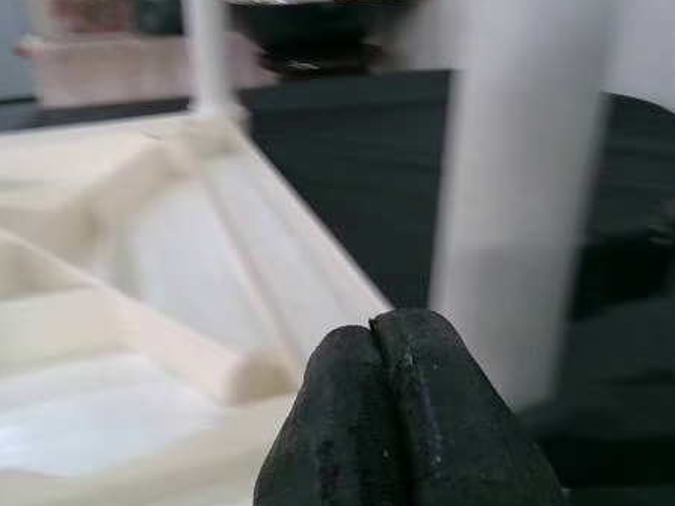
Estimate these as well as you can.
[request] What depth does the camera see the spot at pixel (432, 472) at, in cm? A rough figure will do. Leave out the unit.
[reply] 6
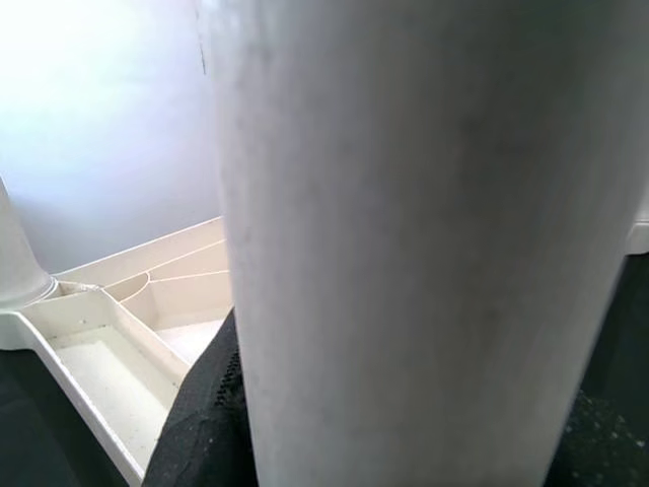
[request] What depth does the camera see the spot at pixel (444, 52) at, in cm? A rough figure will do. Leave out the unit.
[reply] 4
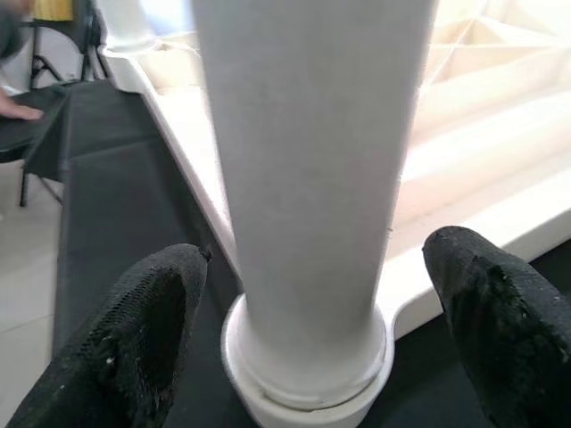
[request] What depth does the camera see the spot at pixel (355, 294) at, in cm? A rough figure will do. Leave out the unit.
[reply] 9
